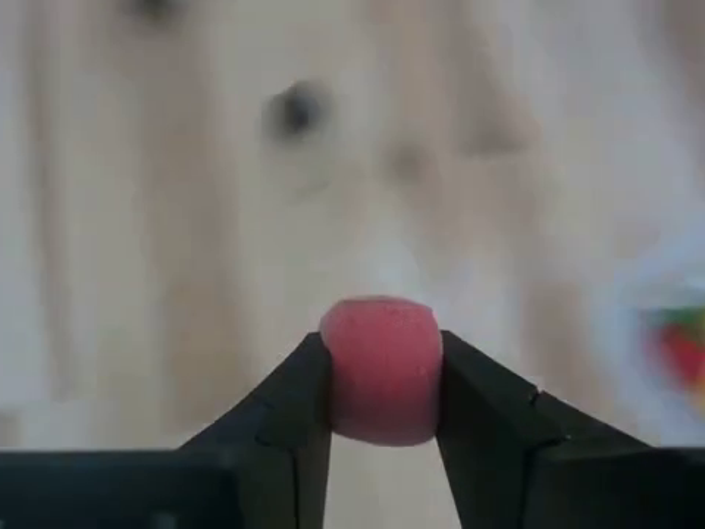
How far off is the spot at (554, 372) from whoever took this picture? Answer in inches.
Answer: 9.4 inches or so.
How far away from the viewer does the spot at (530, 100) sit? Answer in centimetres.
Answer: 26.9 centimetres.
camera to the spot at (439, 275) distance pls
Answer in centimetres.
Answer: Maybe 24.6 centimetres.
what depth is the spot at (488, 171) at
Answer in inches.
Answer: The spot at (488, 171) sits about 10.2 inches away.
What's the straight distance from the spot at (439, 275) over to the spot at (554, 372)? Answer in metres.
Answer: I'd say 0.073 metres.
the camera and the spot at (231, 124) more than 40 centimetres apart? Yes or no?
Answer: no
